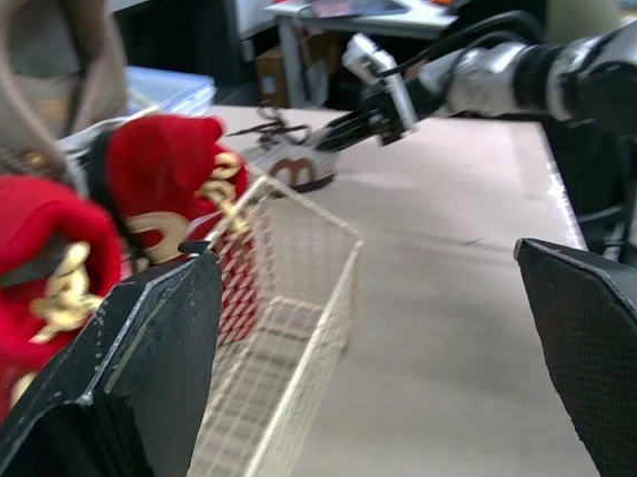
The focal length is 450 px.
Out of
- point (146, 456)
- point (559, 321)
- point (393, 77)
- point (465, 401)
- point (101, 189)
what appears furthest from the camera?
point (393, 77)

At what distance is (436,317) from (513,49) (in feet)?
0.828

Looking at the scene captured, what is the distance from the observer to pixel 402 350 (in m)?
0.348

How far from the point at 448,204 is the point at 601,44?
215 millimetres

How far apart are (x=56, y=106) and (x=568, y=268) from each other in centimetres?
23.8

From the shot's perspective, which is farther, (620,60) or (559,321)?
(620,60)

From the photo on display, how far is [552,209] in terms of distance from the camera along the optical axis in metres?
0.488

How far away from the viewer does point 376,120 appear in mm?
463

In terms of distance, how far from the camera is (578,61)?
1.104 feet

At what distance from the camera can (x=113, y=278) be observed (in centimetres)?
17.7

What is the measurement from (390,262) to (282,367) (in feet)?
0.500

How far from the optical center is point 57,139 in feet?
0.728

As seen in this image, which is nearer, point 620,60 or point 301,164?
point 620,60

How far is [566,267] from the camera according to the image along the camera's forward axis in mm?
80

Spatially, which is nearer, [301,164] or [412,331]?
[412,331]

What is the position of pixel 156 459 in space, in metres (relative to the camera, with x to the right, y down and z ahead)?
(-0.023, 0.031, 0.064)

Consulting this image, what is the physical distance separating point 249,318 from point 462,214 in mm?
280

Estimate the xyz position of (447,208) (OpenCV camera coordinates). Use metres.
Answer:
(0.144, -0.034, 0.495)

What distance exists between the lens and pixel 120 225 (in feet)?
0.763

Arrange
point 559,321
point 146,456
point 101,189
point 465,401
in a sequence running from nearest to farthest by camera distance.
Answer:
point 146,456, point 559,321, point 101,189, point 465,401

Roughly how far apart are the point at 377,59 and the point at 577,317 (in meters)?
0.420

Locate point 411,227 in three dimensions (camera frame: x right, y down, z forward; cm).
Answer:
(9.8, -1.2, 47.1)

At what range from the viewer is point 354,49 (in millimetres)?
449
